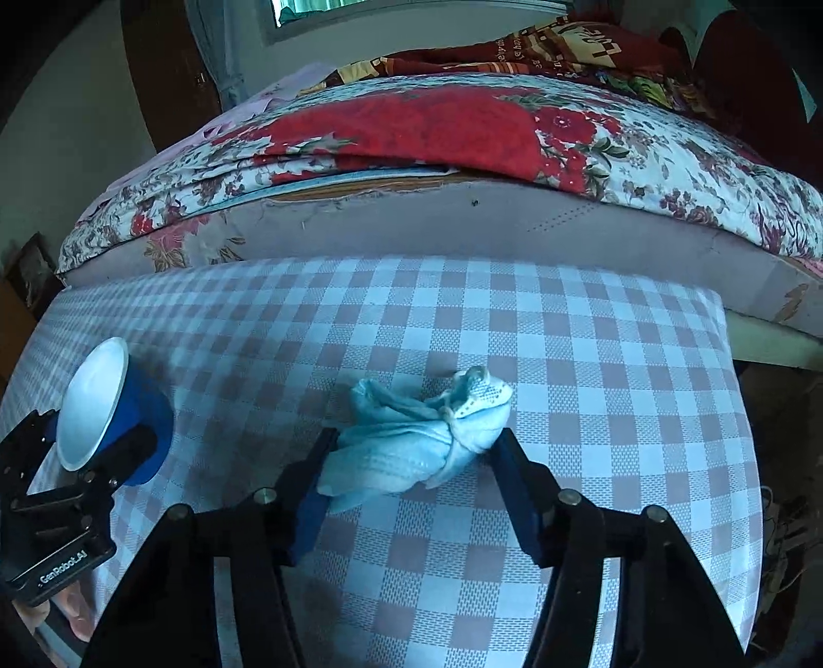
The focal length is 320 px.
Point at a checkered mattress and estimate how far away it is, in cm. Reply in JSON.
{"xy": [618, 369], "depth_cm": 13.3}
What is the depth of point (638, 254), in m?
0.205
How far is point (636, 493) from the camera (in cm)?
9.8
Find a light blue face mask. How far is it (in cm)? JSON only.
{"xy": [404, 441], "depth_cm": 9.8}
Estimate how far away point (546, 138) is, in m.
0.185
